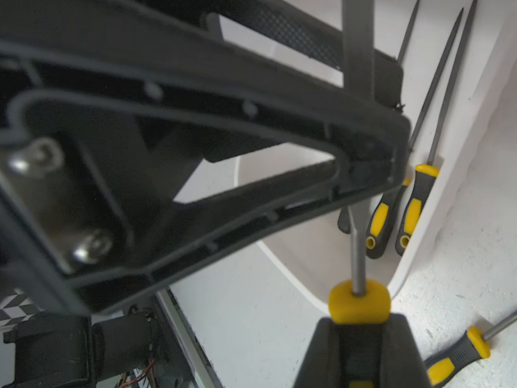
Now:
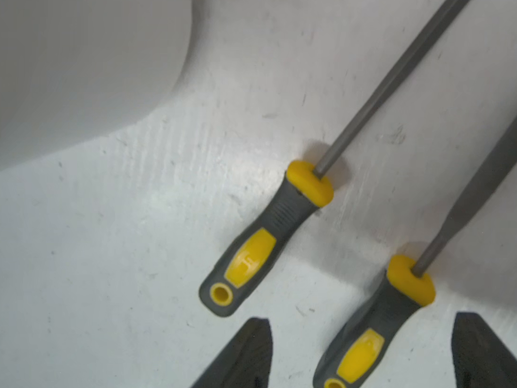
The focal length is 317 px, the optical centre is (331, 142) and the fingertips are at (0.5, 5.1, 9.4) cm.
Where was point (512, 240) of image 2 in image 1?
out of view
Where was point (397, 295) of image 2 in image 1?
out of view
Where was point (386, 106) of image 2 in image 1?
out of view
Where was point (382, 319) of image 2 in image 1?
out of view
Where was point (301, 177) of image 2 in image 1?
[474, 337]
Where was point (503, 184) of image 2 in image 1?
out of view
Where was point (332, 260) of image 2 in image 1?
out of view
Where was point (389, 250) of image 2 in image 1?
out of view
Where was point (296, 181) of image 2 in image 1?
[472, 338]
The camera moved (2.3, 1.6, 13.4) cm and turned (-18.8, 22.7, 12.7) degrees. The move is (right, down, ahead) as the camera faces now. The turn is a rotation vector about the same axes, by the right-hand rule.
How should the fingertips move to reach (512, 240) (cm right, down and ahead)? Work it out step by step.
Same point in image 1: out of view, so can't triangulate
Depth by eye ≈ 9.6 cm
Right of the camera ≈ 5.5 cm
Down from the camera ≈ 2.7 cm
From the fingertips = (right, down, depth) - fingertips = (5.5, 2.7, 9.6) - (0.5, 5.1, 9.4) = (5.0, -2.4, 0.2) cm
Would the fingertips close on that exact spot? no
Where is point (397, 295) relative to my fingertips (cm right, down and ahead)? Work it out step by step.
Same point in image 1: out of view, so can't triangulate
Depth by eye ≈ 9.8 cm
Right of the camera ≈ 2.0 cm
Down from the camera ≈ 4.4 cm
From the fingertips = (right, down, depth) - fingertips = (2.0, 4.4, 9.8) - (0.5, 5.1, 9.4) = (1.5, -0.7, 0.4) cm
Would the fingertips close on that exact spot? maybe
